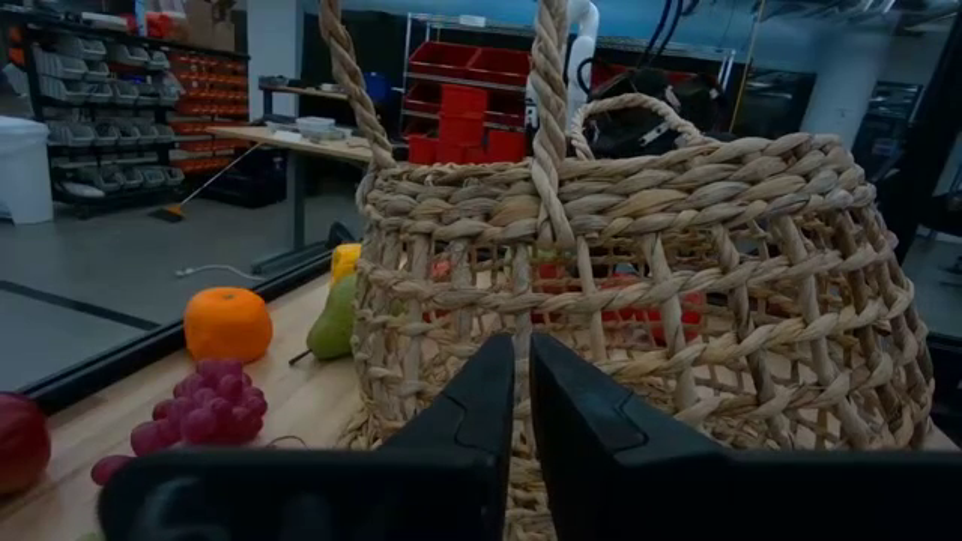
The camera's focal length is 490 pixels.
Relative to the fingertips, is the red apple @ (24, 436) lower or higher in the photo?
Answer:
lower
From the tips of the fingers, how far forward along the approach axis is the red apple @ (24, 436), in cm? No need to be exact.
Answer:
14 cm
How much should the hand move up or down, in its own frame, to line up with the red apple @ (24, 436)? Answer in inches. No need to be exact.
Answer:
down: 5 in
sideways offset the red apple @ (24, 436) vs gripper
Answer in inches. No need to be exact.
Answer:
left: 11 in
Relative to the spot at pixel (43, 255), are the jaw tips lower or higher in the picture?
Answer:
lower
